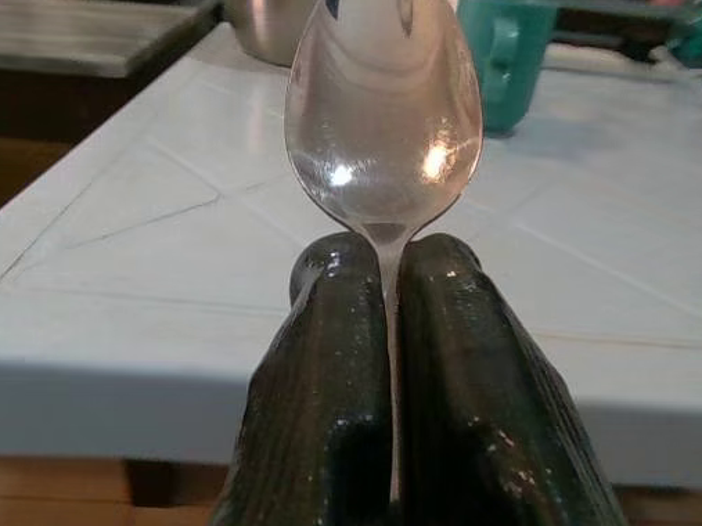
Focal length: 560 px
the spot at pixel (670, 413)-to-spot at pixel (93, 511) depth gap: 0.71 m
